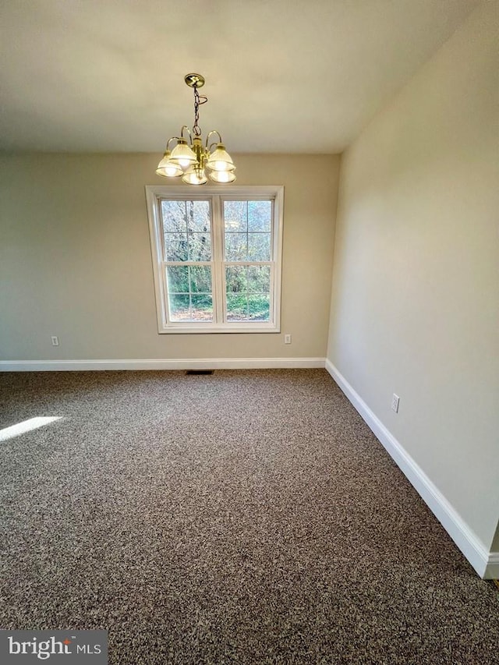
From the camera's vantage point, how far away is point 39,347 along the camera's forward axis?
3324 millimetres

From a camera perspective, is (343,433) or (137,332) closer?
(343,433)

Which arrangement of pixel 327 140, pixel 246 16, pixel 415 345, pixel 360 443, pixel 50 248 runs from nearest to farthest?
pixel 246 16, pixel 415 345, pixel 360 443, pixel 327 140, pixel 50 248

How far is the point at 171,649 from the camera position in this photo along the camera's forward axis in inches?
38.3

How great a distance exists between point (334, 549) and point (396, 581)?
0.89ft

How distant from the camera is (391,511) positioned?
153 centimetres

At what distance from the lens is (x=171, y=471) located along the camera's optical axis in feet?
5.98

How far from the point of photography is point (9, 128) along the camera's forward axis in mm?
2291

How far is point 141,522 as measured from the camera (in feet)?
4.79

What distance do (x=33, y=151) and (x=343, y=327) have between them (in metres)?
3.75

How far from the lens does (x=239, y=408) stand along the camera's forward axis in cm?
256

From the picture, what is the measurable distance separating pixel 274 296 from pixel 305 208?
1053 millimetres

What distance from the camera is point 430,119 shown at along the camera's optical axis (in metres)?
1.51

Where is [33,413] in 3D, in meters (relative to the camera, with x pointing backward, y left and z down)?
(-2.46, 1.98, 0.75)

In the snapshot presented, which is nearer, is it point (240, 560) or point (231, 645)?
point (231, 645)

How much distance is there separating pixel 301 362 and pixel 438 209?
230cm

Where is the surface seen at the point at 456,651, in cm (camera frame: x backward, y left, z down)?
(-97, -75, 115)

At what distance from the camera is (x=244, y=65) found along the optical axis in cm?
156

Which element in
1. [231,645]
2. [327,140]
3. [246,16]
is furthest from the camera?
[327,140]

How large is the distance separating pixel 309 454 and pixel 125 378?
231 centimetres

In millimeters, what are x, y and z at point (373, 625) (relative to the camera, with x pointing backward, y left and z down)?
(-1036, -481, 1133)

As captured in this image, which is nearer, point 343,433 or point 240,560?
point 240,560

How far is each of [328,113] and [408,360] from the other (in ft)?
6.39
